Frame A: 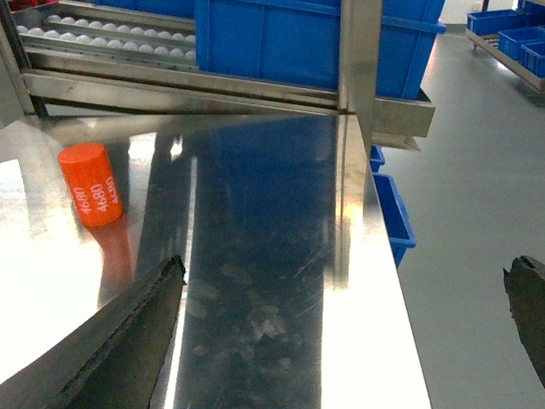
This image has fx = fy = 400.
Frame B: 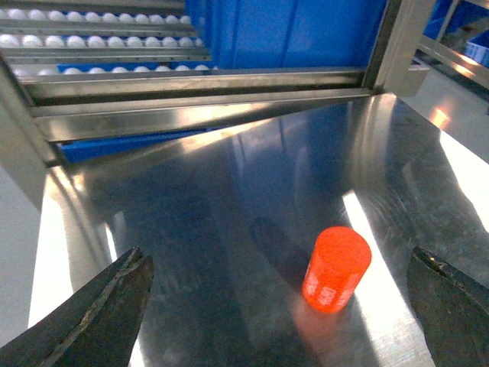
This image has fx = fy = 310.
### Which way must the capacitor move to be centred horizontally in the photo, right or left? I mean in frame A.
Right

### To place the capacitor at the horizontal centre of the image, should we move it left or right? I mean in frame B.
Left

